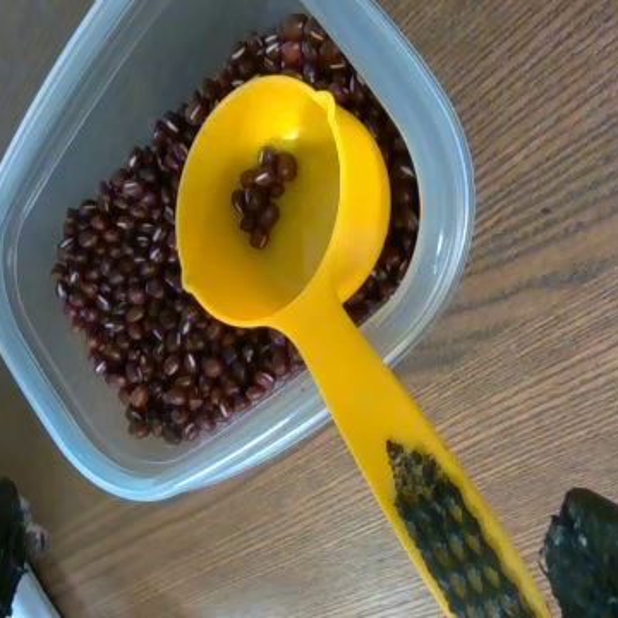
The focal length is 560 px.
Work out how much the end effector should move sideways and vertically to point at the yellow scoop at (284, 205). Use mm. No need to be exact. 4 to the left, 28 up
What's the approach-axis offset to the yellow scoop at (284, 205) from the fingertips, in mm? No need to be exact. 99
